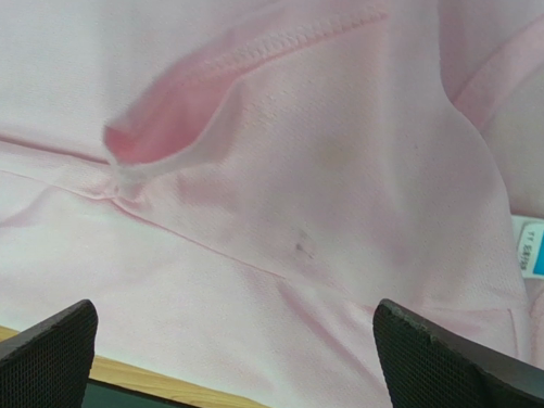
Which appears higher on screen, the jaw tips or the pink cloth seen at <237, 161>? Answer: the pink cloth seen at <237, 161>
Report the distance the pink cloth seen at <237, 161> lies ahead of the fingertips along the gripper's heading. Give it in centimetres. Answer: 7.4 cm
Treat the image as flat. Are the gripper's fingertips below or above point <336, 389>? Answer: above
